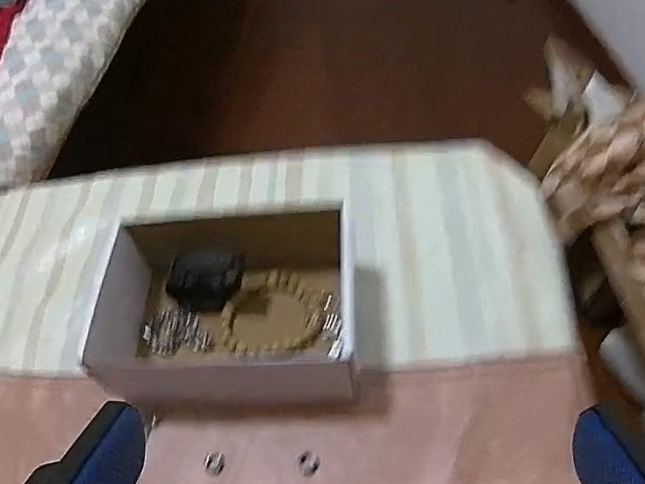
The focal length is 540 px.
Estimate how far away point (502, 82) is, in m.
1.257
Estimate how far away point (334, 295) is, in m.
0.403
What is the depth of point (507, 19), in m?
1.442
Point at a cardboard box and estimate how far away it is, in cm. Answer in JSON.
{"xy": [310, 242], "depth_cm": 39.8}
